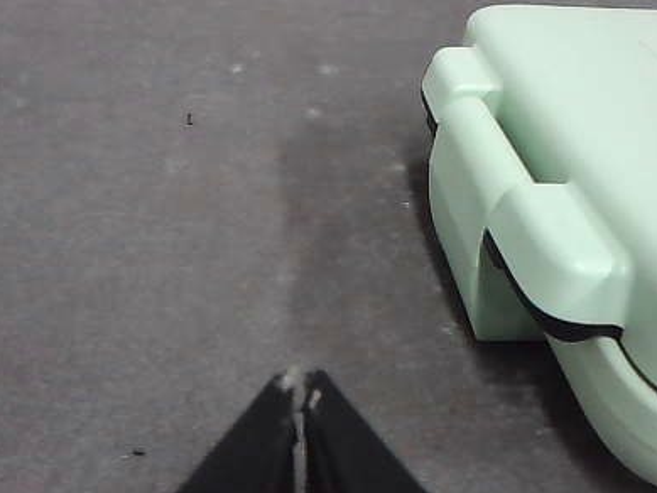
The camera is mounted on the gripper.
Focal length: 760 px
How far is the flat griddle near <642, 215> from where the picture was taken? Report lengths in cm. The camera is 23.5 cm from the flat griddle near <642, 215>.
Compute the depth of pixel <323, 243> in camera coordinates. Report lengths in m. 0.361 m from the camera.
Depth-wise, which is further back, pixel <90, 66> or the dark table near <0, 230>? My answer is pixel <90, 66>.
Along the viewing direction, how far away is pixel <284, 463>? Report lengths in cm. The depth is 10.2 cm.
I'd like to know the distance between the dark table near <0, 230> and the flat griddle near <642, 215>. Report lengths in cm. Somewhere around 27.2 cm.
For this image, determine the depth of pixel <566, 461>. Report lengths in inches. It's 10.5 in away.
